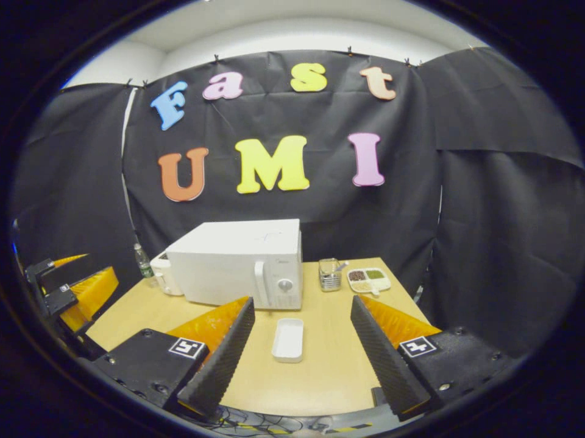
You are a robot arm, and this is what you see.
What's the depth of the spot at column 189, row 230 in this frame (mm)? About 1000 millimetres.
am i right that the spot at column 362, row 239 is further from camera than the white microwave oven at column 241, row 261 Yes.
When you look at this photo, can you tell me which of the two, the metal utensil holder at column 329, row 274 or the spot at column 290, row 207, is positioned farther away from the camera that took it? The spot at column 290, row 207.
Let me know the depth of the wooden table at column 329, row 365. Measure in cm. About 33.5 centimetres.
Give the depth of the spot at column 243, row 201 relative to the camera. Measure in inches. About 38.3 inches.
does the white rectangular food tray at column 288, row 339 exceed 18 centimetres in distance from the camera Yes.
